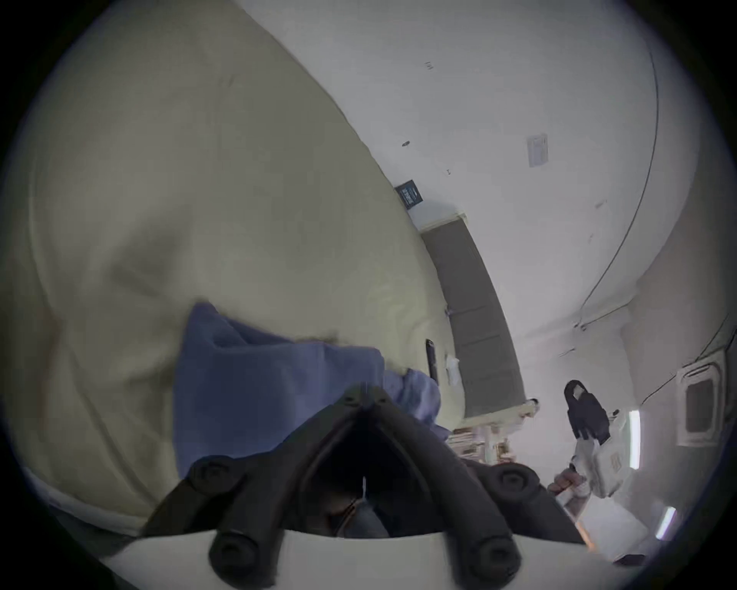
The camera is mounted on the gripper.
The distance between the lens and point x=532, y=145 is 0.855 metres.
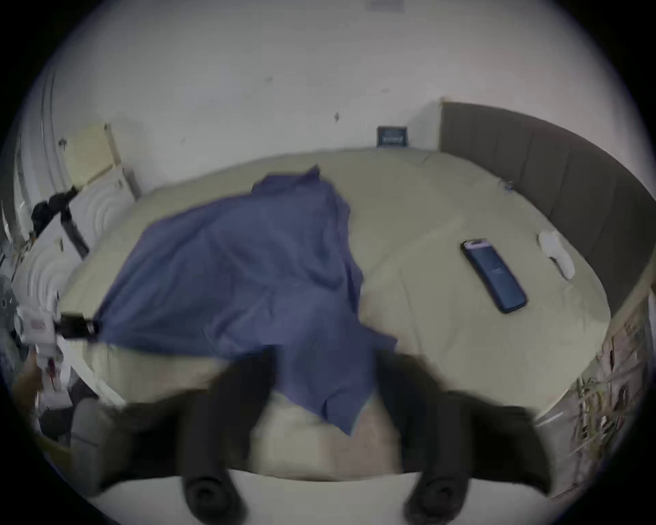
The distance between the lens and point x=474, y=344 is 0.181 metres.
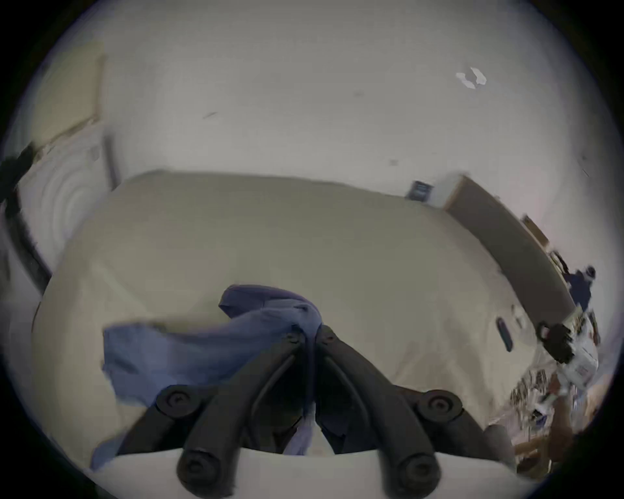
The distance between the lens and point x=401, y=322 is 0.399 metres.
